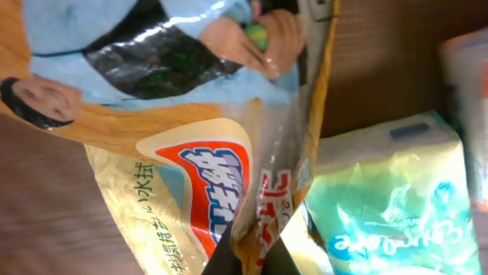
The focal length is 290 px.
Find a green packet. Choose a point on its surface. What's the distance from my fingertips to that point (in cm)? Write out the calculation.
Where the fingertips would meet: at (251, 234), depth ≈ 9.5 cm
Green packet: at (387, 201), depth ≈ 10.0 cm
Ahead = object depth - fingertip depth = 10.0 - 9.5 = 0.5 cm
Right of the fingertips ≈ 4.7 cm
Down from the fingertips ≈ -0.9 cm
Total distance = √(ahead² + right² + down²) = √(0.5² + 4.7² + (-0.9)²) = 4.8 cm
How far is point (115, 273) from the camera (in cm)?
19.3
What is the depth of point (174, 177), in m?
0.13
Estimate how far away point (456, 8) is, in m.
0.10
